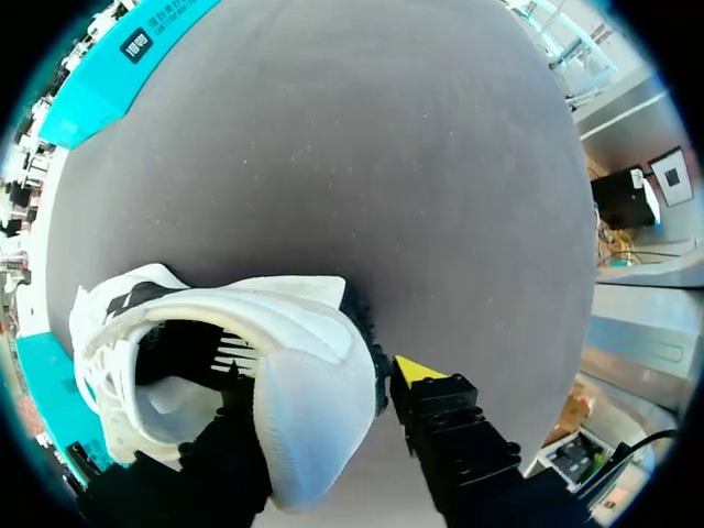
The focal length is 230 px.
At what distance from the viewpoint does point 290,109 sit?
15.6cm

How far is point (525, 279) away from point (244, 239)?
227 millimetres

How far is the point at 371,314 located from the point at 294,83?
20.9 centimetres

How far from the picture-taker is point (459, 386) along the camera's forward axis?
0.079 metres

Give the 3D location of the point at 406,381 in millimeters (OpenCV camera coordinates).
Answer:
(23, 47, 88)

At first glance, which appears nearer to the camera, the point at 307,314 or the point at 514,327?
the point at 307,314

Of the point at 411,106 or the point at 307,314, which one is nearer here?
the point at 307,314

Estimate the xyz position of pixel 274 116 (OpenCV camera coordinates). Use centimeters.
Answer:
(-6.3, -12.8, 15.6)

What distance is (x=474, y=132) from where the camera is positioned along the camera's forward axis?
0.158 metres

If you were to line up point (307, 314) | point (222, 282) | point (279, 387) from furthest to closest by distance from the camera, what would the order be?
point (222, 282)
point (307, 314)
point (279, 387)

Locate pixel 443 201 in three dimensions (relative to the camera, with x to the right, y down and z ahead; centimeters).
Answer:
(6.9, -5.0, 15.7)

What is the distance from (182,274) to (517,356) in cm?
29.5

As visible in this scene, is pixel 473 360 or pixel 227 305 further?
pixel 473 360

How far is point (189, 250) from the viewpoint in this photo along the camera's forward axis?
0.154 m

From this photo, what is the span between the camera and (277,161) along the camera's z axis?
6.12 inches

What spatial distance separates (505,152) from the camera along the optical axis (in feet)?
0.518

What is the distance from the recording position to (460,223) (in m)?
0.157

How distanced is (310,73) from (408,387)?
24.9 centimetres

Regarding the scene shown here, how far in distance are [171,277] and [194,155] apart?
0.108 meters

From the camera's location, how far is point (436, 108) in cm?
15.8

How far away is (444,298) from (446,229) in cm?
5.0

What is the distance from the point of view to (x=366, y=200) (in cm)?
15.6

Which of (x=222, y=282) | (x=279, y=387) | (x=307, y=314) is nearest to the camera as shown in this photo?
(x=279, y=387)
